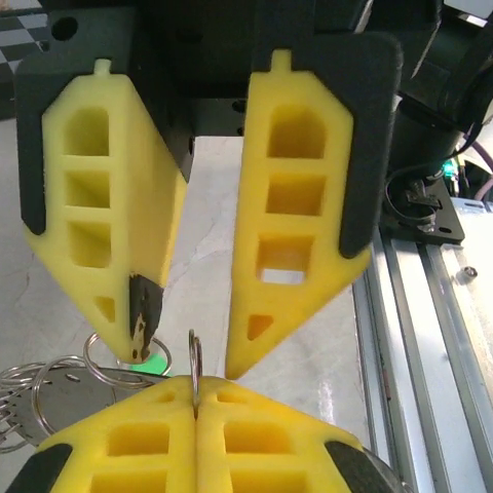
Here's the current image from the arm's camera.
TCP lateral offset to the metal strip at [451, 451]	14.8 cm to the right
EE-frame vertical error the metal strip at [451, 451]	13.4 cm down
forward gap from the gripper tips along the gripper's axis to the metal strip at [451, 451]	8.7 cm
